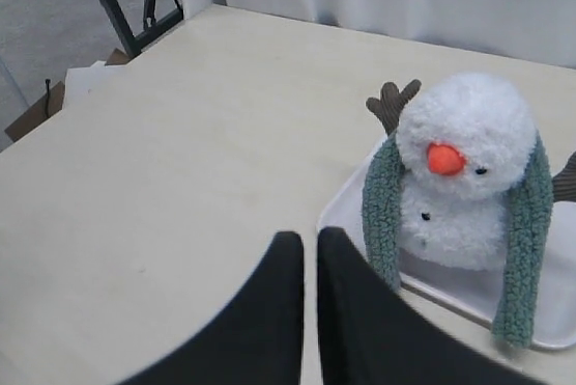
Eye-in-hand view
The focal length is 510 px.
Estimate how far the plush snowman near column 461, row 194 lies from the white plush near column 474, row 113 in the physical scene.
6.5 centimeters or so.
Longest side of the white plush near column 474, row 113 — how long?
It comes to about 16.7 centimeters.
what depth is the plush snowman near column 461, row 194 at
40.3 centimeters, roughly.
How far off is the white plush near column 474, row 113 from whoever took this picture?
Close to 38.5 centimeters.
